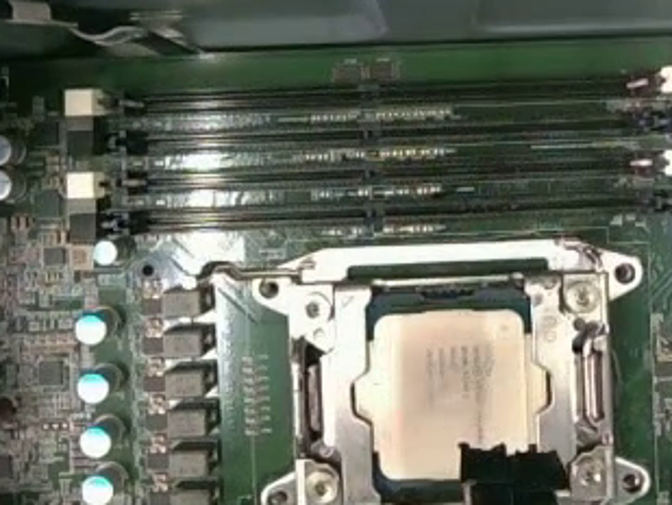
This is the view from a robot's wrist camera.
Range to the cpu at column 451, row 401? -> 22.6 centimetres.
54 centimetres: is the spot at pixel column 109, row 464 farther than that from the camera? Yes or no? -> No.
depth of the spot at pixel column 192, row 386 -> 23.4 centimetres.
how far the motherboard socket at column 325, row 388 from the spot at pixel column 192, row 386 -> 3.4 centimetres.
